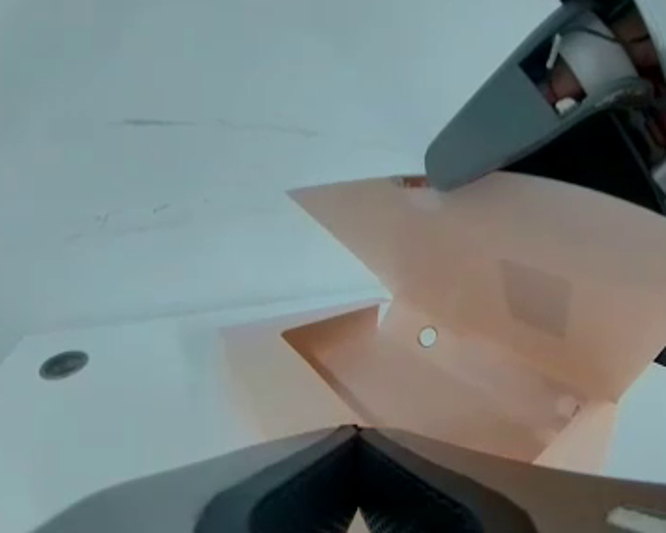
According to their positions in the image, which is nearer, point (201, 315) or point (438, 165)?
point (438, 165)

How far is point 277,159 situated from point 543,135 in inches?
17.75

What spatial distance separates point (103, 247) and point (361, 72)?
546mm

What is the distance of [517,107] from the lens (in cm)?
8.2

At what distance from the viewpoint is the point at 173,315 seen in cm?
43.6

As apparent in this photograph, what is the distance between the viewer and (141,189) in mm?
385

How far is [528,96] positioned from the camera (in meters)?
0.077

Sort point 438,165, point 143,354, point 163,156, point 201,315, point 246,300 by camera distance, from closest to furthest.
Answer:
point 438,165 → point 143,354 → point 163,156 → point 201,315 → point 246,300

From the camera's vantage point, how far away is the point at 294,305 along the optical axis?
0.519 meters

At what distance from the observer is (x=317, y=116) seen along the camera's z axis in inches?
19.23

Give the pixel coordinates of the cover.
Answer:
(513, 288)

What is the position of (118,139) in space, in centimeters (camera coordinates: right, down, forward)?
(-31.5, -19.0, 35.3)

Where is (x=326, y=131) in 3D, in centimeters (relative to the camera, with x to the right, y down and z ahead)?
(-1.5, -25.0, 50.3)

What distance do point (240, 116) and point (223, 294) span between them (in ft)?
0.970

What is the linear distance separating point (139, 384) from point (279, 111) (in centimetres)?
45.1

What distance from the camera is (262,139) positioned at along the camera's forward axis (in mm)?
455

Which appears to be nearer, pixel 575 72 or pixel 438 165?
pixel 575 72

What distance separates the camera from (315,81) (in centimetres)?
47.0
